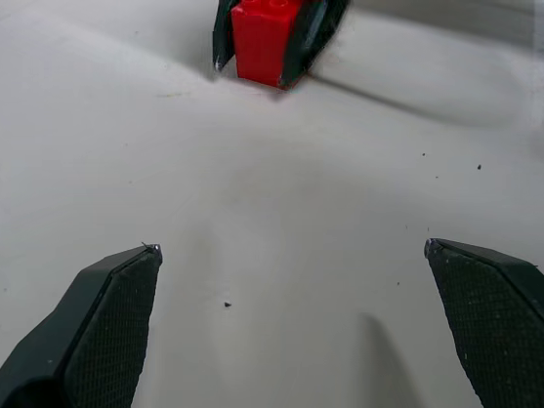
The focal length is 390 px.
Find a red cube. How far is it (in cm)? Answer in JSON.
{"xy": [263, 42], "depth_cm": 19.0}
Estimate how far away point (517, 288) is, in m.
0.068
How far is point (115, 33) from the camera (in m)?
0.245
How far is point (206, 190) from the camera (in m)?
0.163
